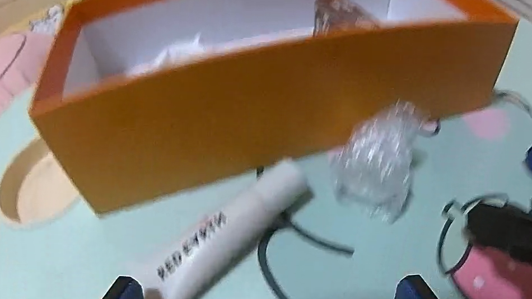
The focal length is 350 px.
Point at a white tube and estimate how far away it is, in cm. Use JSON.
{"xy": [171, 280], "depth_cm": 11.8}
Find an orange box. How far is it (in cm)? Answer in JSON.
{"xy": [280, 91], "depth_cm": 13.3}
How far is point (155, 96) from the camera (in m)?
0.115
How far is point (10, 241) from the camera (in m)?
0.144
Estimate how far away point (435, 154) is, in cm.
16.7
